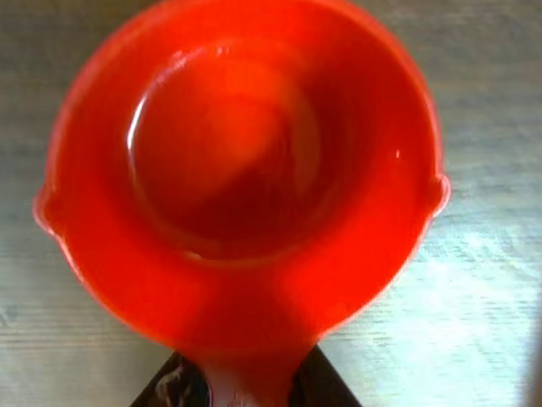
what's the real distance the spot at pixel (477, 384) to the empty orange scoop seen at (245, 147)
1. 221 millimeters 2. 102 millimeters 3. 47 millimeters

2

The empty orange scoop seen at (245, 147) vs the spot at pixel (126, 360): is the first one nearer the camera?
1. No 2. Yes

2

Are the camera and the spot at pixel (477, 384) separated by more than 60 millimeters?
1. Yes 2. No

1

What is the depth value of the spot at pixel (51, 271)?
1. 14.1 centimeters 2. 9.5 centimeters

2

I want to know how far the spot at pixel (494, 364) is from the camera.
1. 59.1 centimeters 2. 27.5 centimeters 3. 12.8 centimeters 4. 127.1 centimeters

3

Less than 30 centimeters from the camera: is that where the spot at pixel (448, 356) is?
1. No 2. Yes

2

